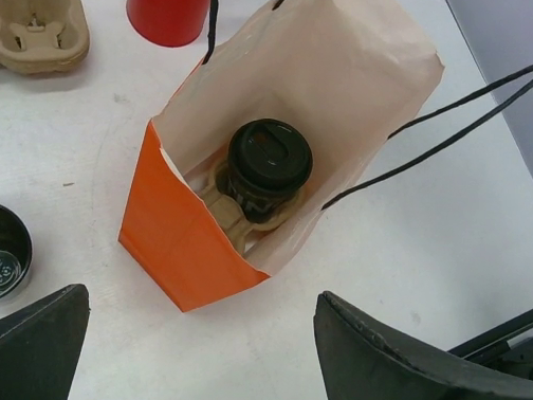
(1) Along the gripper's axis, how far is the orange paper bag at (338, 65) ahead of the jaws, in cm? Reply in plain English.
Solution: 26.8 centimeters from the fingertips.
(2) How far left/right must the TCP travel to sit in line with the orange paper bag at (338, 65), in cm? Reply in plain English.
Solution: About 10.9 centimeters right, I think.
